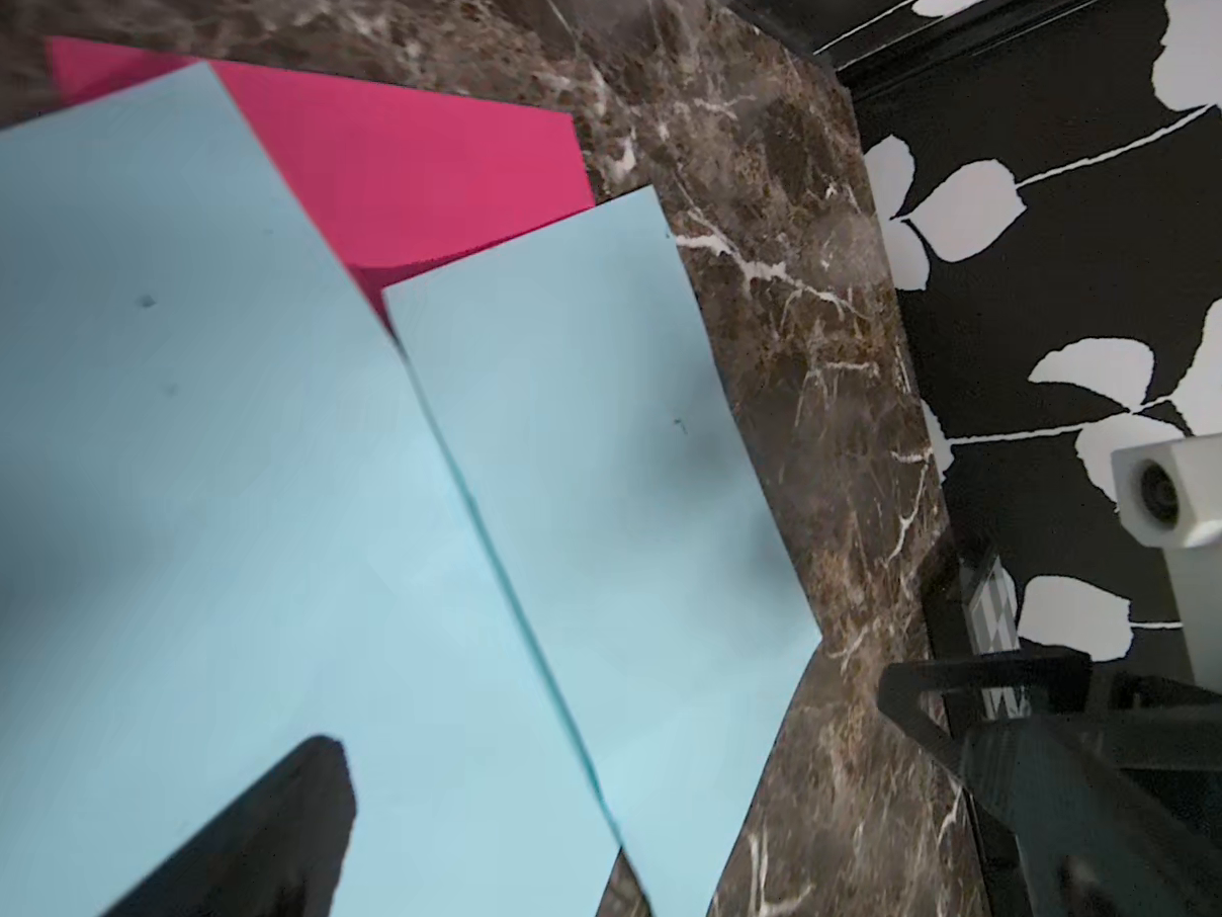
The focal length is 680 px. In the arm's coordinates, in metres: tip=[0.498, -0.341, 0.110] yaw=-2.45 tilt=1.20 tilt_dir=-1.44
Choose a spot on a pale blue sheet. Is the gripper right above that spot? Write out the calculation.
Pale blue sheet: pixel (35, 469)
Where the gripper would land: (342, 747)
Error right in the picture ≈ -0.062 m
Error up in the picture ≈ 0.040 m
Picture right, in the arm's axes = (cos(yaw), sin(yaw)) = (cos(-2.45), sin(-2.45)) = (-0.770, -0.638)
Picture up, in the arm's axes = (-sin(yaw), cos(yaw)) = (0.638, -0.770)
Move = error right · picture right + error up · picture up = -0.062 · (-0.770, -0.638) + 0.040 · (0.638, -0.770) = (0.073, 0.009) m
Target = tip + move = (0.498, -0.341) + (0.073, 0.009) = (0.571, -0.332) m
Distance to move = √(0.073² + 0.009²) = 0.074 m
Lined up (within 0.02 m)? 0.074 ≥ 0.02, so no
